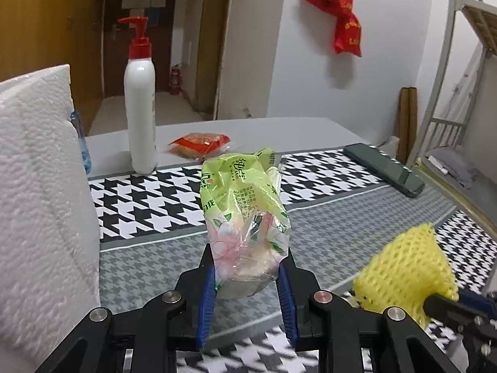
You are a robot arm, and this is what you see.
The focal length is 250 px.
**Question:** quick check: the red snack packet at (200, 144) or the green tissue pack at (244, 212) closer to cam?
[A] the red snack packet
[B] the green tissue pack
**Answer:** B

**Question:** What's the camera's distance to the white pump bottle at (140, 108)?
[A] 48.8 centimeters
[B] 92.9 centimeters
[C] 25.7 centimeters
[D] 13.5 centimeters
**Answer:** C

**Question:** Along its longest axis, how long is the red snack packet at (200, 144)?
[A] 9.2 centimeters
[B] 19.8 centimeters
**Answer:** A

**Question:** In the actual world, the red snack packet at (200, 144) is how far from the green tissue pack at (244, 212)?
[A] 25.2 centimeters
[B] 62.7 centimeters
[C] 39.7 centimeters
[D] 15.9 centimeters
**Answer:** A

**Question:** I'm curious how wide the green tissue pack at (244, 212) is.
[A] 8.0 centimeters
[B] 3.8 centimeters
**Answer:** B

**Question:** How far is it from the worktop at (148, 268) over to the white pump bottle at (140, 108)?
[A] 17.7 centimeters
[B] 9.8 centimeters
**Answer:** A

